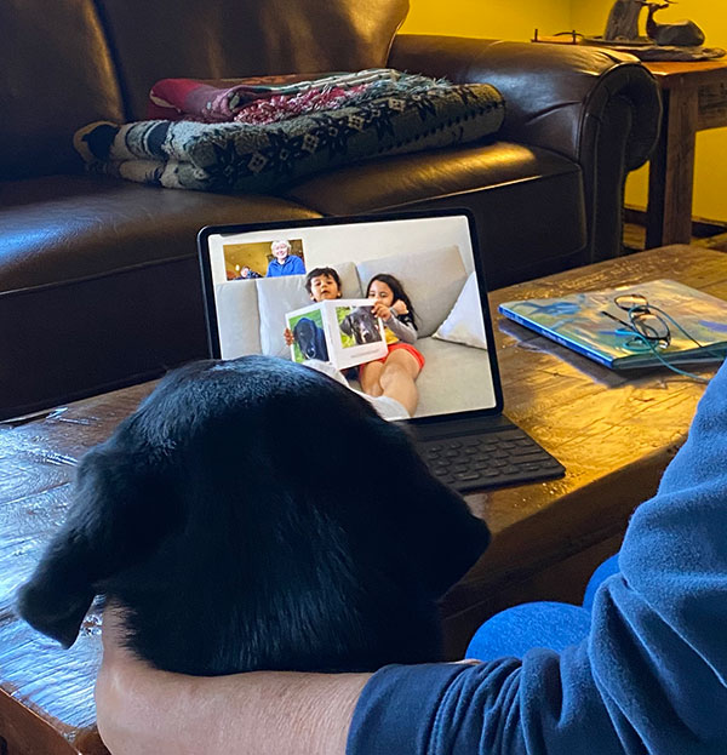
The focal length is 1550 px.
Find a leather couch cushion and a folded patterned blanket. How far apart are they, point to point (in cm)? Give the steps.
Leather couch cushion: pixel (467, 183), depth ≈ 252.4 cm
Folded patterned blanket: pixel (292, 138), depth ≈ 243.4 cm
Gap in the image plane ≈ 28.5 cm
Depth gap = 252.4 − 243.4 = 9.0 cm
Total distance = √(gap in the image plane² + depth gap²) = √(28.5² + 9.0²) = 29.9 cm
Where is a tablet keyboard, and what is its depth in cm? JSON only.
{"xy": [490, 459], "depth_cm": 145.5}
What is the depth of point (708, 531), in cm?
93.6
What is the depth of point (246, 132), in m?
2.39
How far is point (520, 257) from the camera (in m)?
2.61
